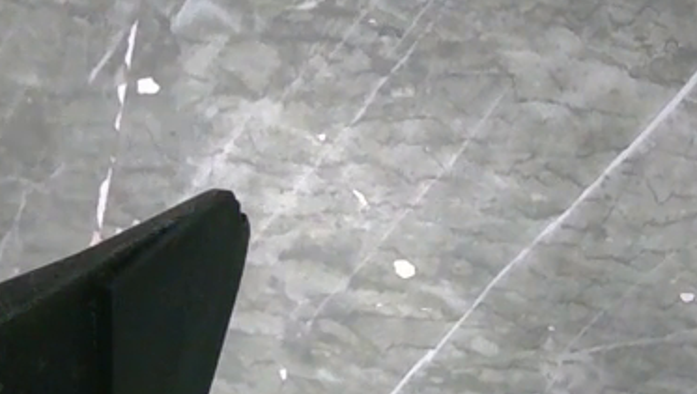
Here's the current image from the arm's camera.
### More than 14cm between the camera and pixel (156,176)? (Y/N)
Y

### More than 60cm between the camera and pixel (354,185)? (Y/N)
N

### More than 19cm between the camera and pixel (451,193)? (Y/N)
Y

